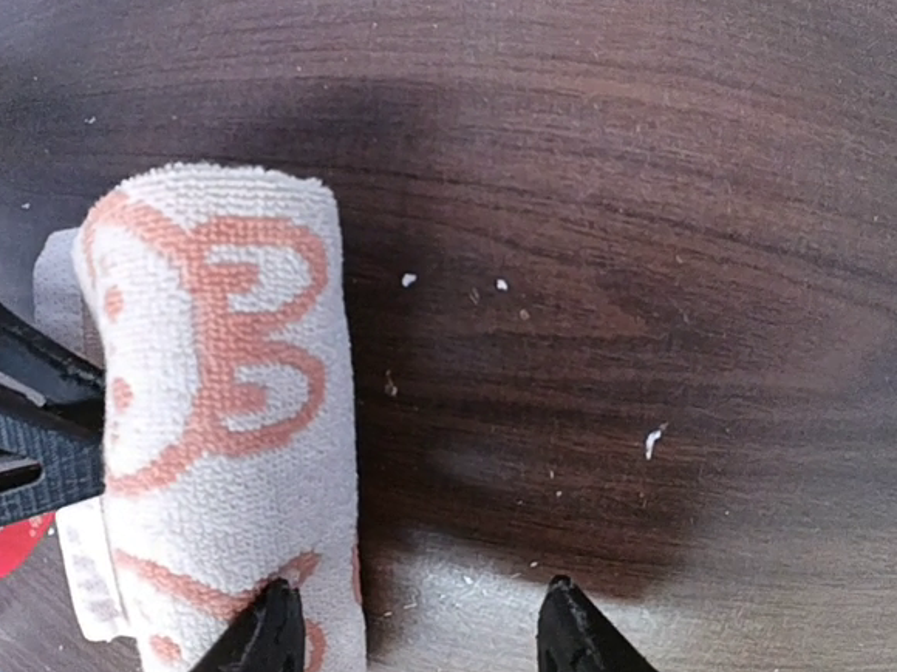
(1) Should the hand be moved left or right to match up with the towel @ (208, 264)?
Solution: left
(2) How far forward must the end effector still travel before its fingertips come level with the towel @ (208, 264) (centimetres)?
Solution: 1.2
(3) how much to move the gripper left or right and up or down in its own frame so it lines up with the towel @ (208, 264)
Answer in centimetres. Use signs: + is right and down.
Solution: [-3.3, -6.4]
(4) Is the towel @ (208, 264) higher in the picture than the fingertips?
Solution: yes
